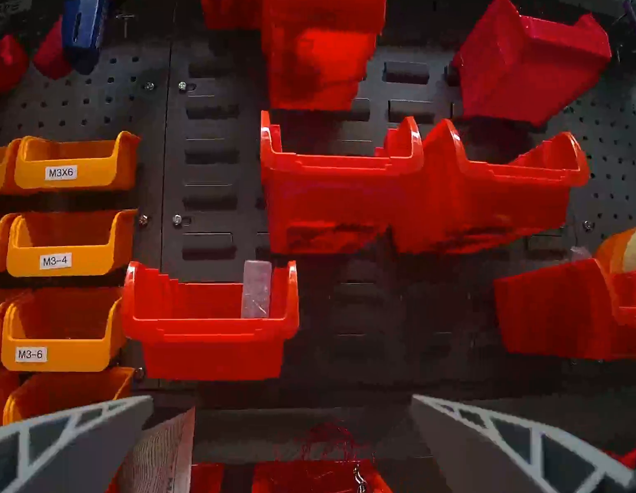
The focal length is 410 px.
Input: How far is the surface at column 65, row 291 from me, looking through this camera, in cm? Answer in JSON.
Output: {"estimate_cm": 34.7}
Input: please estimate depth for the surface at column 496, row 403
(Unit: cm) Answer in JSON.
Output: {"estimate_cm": 40.3}
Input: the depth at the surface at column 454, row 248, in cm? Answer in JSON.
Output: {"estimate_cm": 38.5}
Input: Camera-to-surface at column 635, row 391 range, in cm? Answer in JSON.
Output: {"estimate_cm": 43.0}
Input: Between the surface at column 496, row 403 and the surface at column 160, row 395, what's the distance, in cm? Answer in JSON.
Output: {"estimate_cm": 34.1}
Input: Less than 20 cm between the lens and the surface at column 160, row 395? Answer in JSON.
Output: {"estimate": false}
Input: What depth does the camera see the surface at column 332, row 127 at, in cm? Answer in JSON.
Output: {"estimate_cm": 44.1}
